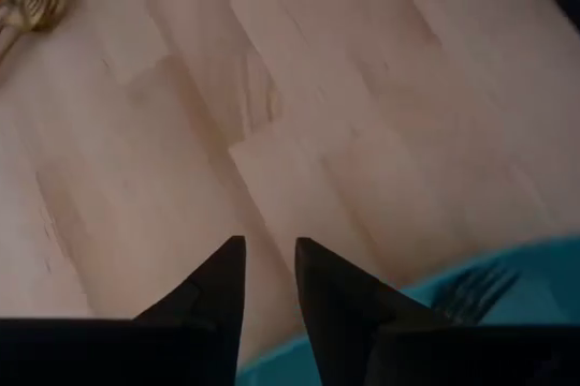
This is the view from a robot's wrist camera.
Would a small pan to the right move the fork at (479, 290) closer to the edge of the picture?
no
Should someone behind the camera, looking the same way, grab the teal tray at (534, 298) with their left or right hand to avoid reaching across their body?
right
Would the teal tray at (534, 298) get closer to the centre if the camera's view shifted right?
yes
